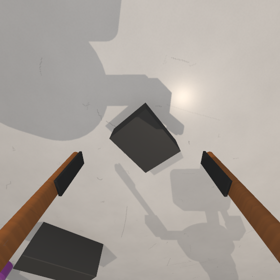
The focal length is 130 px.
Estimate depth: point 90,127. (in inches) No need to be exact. Point 90,127 has a depth from the camera of 5 inches.
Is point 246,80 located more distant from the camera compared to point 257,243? No.
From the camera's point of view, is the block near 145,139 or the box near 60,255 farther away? In this photo, of the box near 60,255 and the block near 145,139, the more distant one is the box.
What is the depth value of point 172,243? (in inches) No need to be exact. From the lens, point 172,243 is about 9 inches away.
